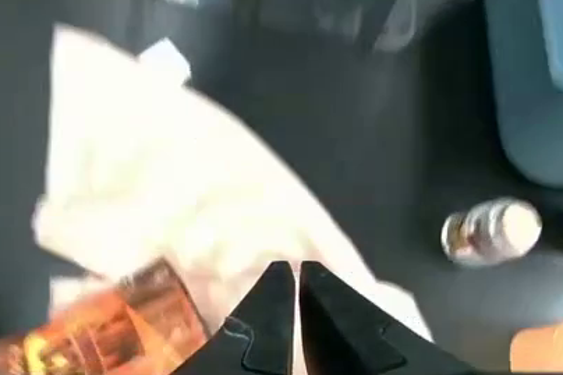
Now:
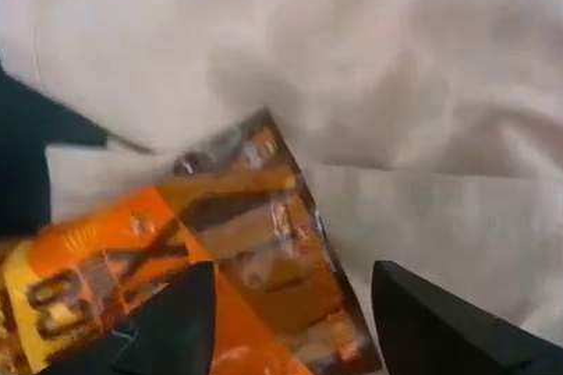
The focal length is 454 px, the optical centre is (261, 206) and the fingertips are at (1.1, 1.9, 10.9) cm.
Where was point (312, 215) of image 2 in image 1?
[191, 302]
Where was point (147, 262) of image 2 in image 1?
[108, 328]
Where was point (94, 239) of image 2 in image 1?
[79, 319]
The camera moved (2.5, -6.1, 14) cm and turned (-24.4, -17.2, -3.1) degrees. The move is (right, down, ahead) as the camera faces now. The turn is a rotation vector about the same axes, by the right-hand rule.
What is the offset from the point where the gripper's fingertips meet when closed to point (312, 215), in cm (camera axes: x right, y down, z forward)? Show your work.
Same point in image 1: (191, 302)
Lens distortion: small
Corrected for the turn = (191, 302) rotated by (24.4, 17.2, 3.1) degrees = (331, 104)
Parallax in y = 104 - 215 = -111 px
Pixels from centre = 104 - 206 = -102 px
Depth = (focal length · move down - pixels from centre · move ahead) / parallax = (454 · (-6.1) - (-102) · 14) / (-111) = (-2769.4 - (-1428)) / (-111) = -1341.4 / (-111) = 12.1 cm
Right of the camera = (x - centre x) · depth / focal length = (312 - 261) · 12.1 / 454 = 1.4 cm
Down from the camera = (y - centre y) · depth / focal length = (215 - 206) · 12.1 / 454 = 0.2 cm
Offset = (right, down, depth) - fingertips = (1.4, 0.2, 12.1) - (1.1, 1.9, 10.9) = (0.3, -1.7, 1.2) cm
Would the fingertips close on that exact spot? no
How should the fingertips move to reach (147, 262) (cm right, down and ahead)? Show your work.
Same point in image 1: (108, 328)
Lens distortion: small
Corrected for the turn = (108, 328) rotated by (24.4, 17.2, 3.1) degrees = (252, 124)
Parallax in y = 124 - 262 = -138 px
Pixels from centre = 124 - 206 = -82 px
Depth = (focal length · move down - pixels from centre · move ahead) / parallax = (454 · (-6.1) - (-82) · 14) / (-138) = (-2769.4 - (-1148)) / (-138) = -1621.4 / (-138) = 11.7 cm
Right of the camera = (x - centre x) · depth / focal length = (147 - 261) · 11.7 / 454 = -2.9 cm
Down from the camera = (y - centre y) · depth / focal length = (262 - 206) · 11.7 / 454 = 1.4 cm
Offset = (right, down, depth) - fingertips = (-2.9, 1.4, 11.7) - (1.1, 1.9, 10.9) = (-4.0, -0.5, 0.8) cm
Would the fingertips close on that exact spot? maybe
